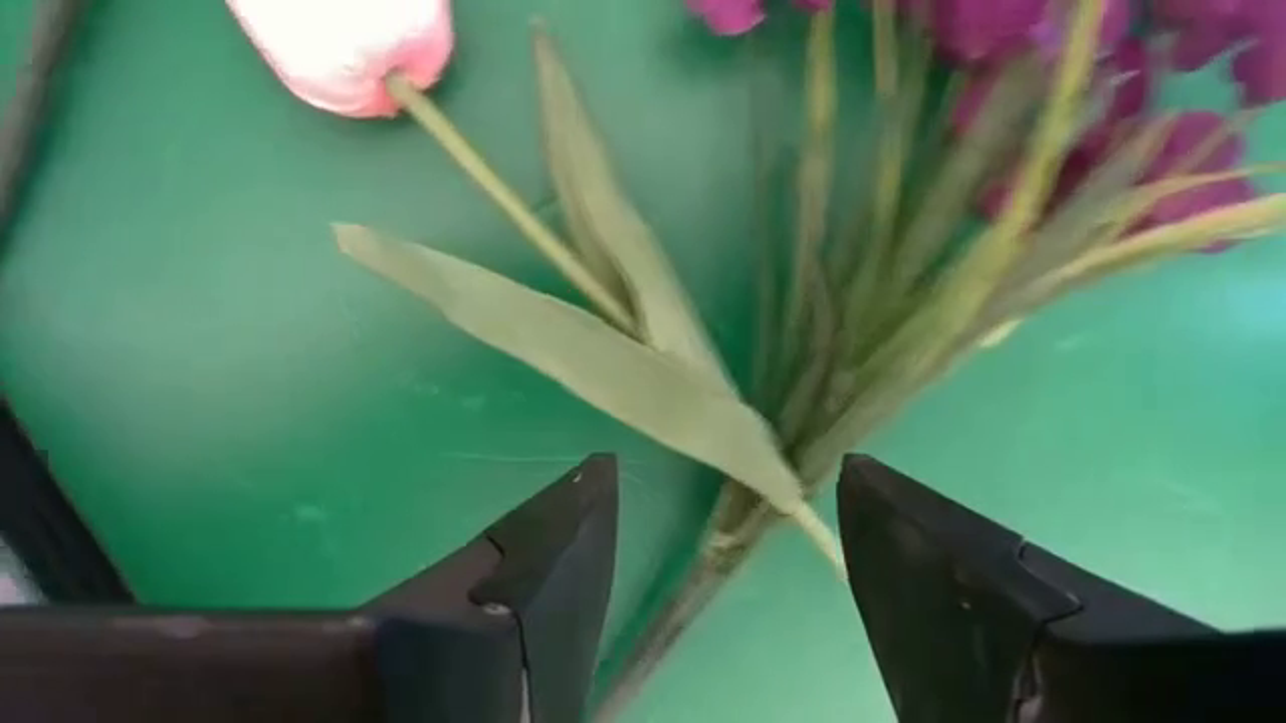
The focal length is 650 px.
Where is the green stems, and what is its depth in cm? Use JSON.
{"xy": [748, 517], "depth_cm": 15.8}
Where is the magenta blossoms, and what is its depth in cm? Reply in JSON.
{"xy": [1126, 59], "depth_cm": 13.2}
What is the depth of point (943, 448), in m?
0.172
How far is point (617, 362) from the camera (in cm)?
13.6
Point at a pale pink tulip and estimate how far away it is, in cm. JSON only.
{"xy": [344, 47], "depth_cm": 12.1}
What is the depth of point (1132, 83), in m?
0.133
